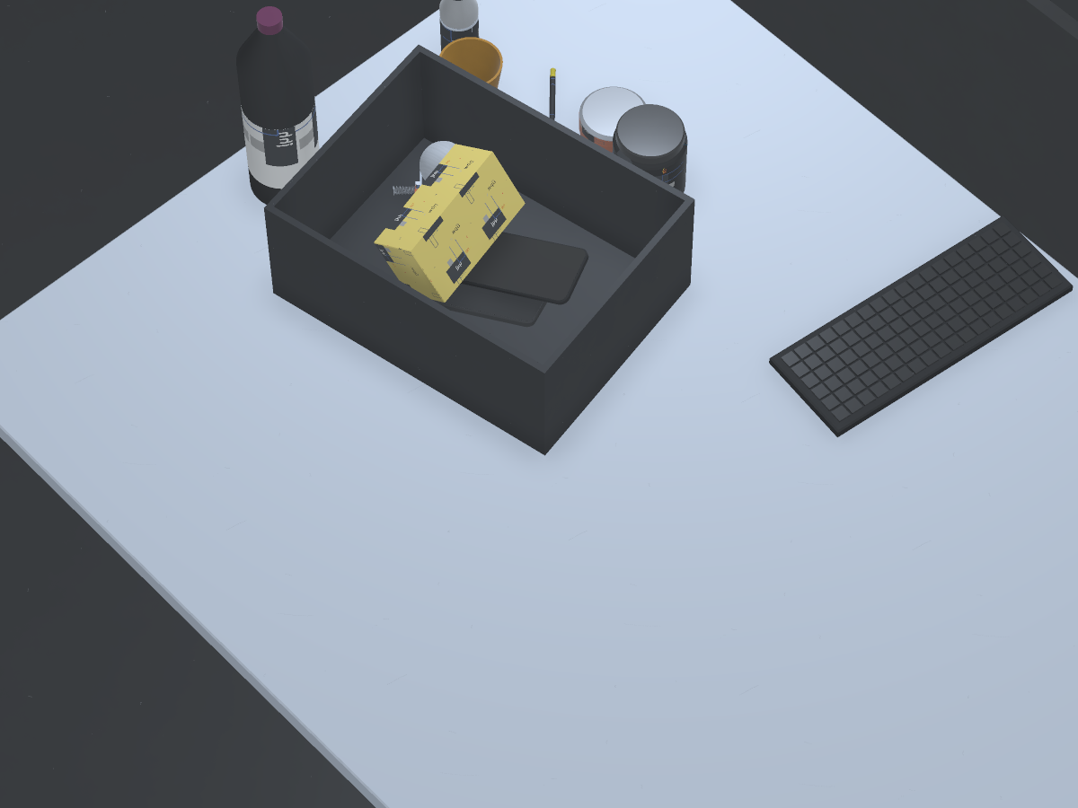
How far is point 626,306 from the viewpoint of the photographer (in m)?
4.21

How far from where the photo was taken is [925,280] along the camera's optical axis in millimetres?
4351

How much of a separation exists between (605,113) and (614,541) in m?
0.60

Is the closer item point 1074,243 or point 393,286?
point 393,286

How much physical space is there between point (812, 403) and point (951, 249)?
28.4 cm

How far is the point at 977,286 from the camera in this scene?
14.251 feet

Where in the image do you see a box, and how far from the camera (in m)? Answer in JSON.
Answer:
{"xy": [450, 222], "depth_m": 4.168}

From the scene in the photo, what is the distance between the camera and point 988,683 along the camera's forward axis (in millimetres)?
4063

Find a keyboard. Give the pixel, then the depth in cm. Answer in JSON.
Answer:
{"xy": [920, 325], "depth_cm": 431.3}

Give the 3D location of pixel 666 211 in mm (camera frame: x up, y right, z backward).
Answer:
(226, 149, -4268)

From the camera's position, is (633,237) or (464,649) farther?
(633,237)

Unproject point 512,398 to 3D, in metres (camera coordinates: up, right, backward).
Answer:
(0.007, -0.030, -4.181)

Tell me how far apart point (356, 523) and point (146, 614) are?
97.7cm

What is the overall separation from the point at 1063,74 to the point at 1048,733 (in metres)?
0.79

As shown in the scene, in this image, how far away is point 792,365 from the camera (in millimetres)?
4285

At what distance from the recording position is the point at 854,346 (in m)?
4.30

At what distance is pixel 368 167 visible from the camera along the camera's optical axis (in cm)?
439.4

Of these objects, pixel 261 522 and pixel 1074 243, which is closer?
pixel 261 522

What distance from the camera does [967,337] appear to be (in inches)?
169.42
